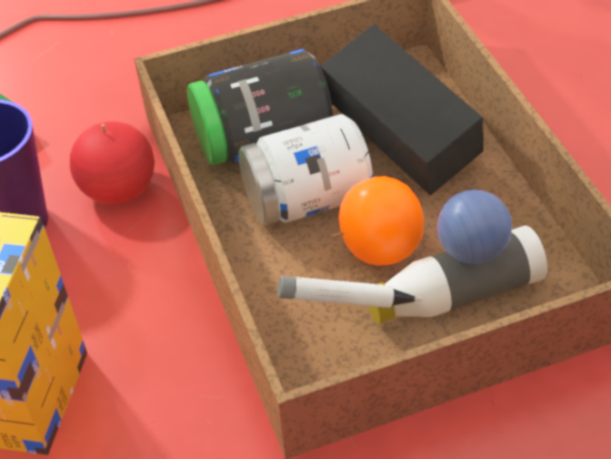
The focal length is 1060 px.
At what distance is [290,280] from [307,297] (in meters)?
0.02

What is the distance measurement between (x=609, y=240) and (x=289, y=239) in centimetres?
26.6

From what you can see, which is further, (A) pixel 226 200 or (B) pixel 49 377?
(A) pixel 226 200

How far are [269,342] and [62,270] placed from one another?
198mm

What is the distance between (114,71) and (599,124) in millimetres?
483

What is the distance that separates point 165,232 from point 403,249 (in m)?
0.22

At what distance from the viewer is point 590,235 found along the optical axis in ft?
2.81

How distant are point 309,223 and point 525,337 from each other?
0.765ft

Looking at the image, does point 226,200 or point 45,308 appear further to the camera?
point 226,200

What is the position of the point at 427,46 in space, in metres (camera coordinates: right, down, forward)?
(0.124, -0.185, 1.078)

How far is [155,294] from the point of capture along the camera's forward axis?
0.88m

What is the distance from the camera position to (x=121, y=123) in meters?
0.93

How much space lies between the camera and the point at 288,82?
0.93 metres

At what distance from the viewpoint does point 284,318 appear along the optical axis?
0.86 meters

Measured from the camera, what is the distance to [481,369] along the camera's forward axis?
30.87 inches

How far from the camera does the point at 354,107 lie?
0.94m

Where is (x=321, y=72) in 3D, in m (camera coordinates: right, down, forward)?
(0.014, -0.139, 0.943)

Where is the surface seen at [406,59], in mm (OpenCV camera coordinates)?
(89, -149, 934)

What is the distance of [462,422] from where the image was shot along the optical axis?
31.02 inches

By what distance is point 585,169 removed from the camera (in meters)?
0.96
